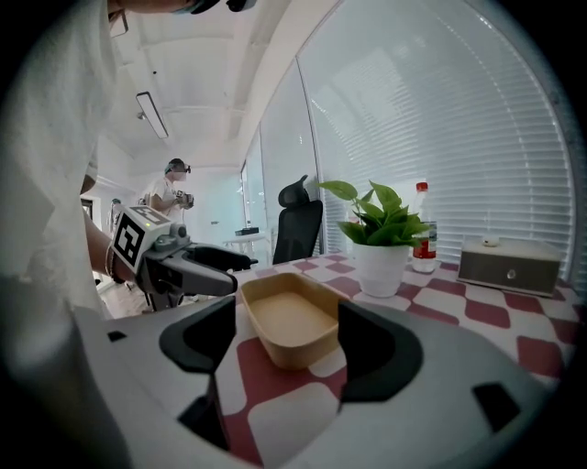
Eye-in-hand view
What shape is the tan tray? Rectangular with rounded corners
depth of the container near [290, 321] About 19cm.
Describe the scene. A table with a red and white checkered cover stands beside a glass partition with blinds. On it are several objects, including a potted plant, a bottle and a box, with gripper jaws in the foreground and another gripper device at the left. A person wearing headgear stands in the background near a black office chair.
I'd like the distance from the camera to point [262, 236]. About 151cm.
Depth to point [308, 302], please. About 23cm.
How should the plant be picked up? Grip the pot, not the leaves, and keep it upright.
